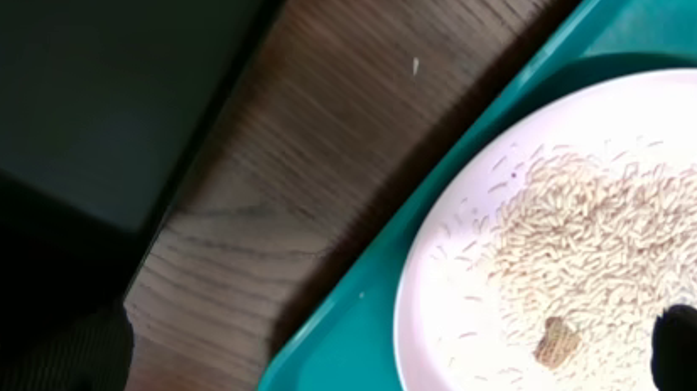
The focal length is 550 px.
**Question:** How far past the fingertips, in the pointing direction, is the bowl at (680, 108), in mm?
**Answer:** ~99 mm

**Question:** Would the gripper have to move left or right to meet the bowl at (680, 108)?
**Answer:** right

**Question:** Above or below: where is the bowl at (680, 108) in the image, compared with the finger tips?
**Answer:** above

